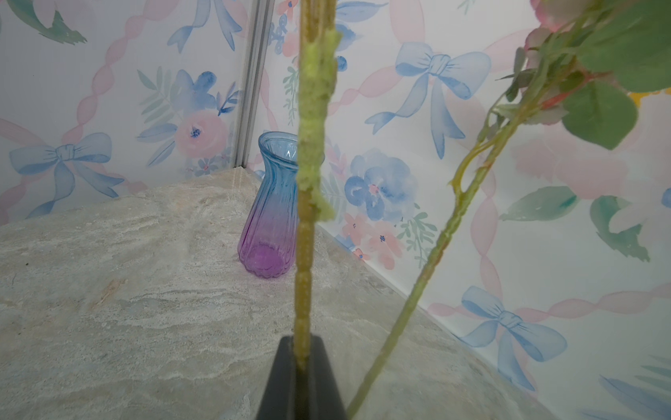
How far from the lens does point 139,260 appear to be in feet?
1.306

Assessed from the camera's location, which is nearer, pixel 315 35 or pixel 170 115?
pixel 315 35

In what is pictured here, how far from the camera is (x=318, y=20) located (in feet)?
0.209

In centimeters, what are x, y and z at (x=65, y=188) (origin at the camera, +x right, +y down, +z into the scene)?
(-51.0, -3.8, 43.9)

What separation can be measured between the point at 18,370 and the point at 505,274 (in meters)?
0.663

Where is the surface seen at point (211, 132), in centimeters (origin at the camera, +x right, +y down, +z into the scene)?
(-32.2, -18.7, 64.7)

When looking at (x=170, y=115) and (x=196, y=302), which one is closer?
(x=196, y=302)

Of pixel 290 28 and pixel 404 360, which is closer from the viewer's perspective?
pixel 404 360

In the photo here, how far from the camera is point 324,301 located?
477 mm

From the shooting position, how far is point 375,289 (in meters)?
0.546

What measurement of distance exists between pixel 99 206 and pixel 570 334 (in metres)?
0.807

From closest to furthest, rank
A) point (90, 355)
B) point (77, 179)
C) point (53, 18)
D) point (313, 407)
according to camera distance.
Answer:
1. point (313, 407)
2. point (90, 355)
3. point (53, 18)
4. point (77, 179)

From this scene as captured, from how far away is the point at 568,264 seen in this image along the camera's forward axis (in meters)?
0.440

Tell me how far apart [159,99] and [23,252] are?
13.05 inches

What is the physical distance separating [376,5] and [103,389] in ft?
2.132

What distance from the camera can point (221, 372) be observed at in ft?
1.090

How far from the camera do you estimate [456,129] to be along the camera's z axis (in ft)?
1.526

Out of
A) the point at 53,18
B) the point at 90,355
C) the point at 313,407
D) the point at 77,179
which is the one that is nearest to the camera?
the point at 313,407

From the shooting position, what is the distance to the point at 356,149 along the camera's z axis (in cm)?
56.7

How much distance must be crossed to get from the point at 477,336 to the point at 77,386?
602mm

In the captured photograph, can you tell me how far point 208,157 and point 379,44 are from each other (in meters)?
0.485

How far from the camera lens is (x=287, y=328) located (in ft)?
1.356

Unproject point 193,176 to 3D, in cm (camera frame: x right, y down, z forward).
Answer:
(-38.4, -8.4, 67.1)
